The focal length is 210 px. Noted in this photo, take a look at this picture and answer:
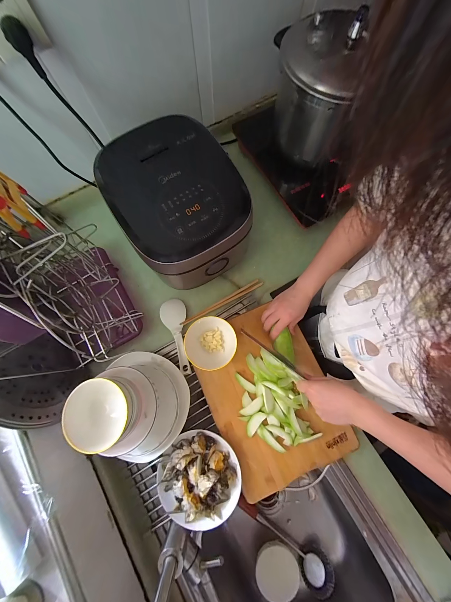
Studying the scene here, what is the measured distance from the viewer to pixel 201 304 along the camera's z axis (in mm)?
585

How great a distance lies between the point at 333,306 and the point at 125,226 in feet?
1.291

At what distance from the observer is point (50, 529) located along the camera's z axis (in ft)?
1.067

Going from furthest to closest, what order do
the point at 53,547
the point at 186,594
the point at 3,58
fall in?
the point at 186,594 → the point at 3,58 → the point at 53,547

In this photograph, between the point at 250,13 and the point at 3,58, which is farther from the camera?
the point at 250,13

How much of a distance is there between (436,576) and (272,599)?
0.381 m

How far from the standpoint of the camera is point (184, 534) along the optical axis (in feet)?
1.354

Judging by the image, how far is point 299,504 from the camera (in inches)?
25.29

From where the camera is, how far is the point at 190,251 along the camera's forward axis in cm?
39.9

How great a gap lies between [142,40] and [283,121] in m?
0.379

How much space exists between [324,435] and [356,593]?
0.423 m

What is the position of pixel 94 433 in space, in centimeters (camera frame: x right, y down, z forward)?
(-23.0, 23.4, 37.4)

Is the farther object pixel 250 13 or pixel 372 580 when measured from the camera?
pixel 372 580

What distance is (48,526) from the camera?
325 mm

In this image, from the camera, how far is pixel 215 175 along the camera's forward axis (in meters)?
0.406

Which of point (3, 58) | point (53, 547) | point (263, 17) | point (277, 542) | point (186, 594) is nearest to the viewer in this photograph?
point (53, 547)

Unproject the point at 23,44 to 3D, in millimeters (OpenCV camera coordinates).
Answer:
(-329, -419, 346)

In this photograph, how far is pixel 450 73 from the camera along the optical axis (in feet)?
1.444

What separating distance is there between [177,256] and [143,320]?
0.815 ft

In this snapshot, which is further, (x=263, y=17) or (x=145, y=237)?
(x=263, y=17)

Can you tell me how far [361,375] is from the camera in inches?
14.37

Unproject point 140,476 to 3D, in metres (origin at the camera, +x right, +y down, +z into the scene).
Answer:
(-0.194, 0.399, 0.483)

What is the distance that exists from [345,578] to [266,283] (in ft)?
2.571
